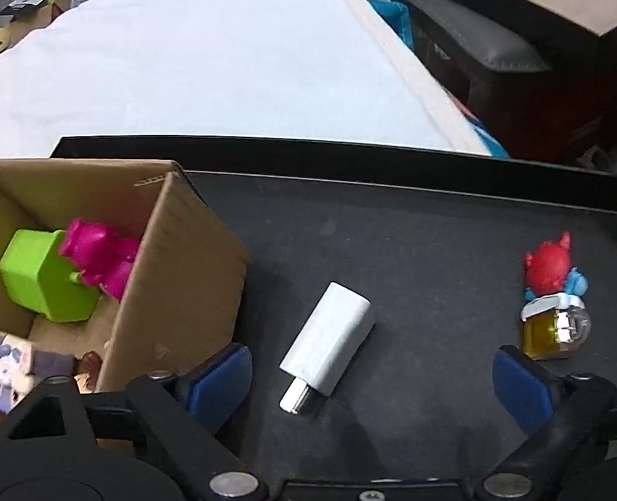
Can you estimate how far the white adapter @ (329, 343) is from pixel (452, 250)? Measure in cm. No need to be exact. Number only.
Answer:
9
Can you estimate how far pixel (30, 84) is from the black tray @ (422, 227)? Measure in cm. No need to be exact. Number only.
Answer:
45
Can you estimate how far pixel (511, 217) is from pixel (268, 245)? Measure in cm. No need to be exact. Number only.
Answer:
13
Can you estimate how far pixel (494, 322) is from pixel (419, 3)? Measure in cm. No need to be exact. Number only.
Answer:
32
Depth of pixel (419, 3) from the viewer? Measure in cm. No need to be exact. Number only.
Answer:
39
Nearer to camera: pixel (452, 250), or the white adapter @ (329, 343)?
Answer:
white adapter @ (329, 343)
